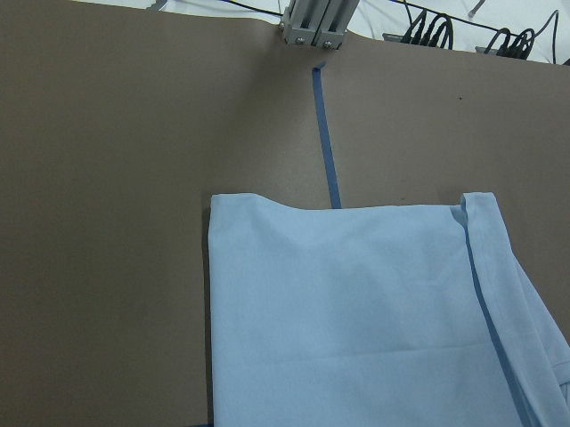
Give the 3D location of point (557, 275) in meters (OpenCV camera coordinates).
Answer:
(0.286, 0.063, 0.434)

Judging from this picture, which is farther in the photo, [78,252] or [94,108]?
[94,108]

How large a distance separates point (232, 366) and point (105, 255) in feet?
0.43

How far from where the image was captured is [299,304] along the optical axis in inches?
13.75

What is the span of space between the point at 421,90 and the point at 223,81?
236 millimetres

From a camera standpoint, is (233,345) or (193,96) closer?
(233,345)

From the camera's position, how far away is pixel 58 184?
0.34 meters

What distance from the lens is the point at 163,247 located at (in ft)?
1.11

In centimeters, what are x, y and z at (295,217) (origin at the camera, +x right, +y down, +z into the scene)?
(0.9, 0.1, 38.1)

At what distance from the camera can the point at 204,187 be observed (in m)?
0.37

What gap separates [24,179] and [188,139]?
0.14 metres

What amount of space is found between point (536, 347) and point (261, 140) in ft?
1.08

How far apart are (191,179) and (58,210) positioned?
10.9 cm

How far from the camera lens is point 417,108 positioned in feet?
1.57

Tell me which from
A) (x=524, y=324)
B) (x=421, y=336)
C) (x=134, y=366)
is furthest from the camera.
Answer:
(x=524, y=324)

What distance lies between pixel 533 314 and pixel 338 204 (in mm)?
222

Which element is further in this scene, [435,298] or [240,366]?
[435,298]

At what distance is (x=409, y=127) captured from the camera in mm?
463

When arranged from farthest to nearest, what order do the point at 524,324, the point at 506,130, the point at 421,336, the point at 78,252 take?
the point at 506,130, the point at 524,324, the point at 421,336, the point at 78,252

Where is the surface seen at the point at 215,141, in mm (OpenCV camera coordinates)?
(-66, -70, 392)

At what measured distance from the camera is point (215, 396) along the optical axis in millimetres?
305

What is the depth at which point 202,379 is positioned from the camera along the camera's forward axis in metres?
0.31

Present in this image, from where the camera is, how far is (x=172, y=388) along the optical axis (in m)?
0.30
